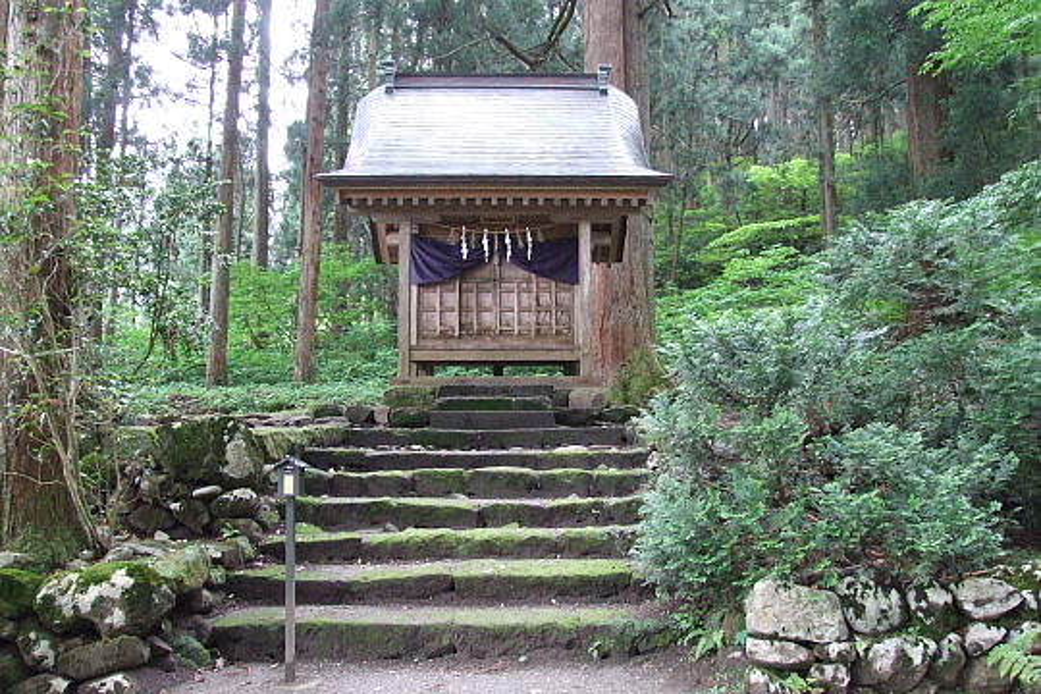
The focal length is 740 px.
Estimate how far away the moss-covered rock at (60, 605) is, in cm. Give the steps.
Opposite edges: (57, 572), (57, 632)
True size: about 30.4 cm
Apparent size = 632 - 572 = 60 px
Depth = focal length * true size / apparent size = 740 * 30.4 / 60 = 374.9 cm
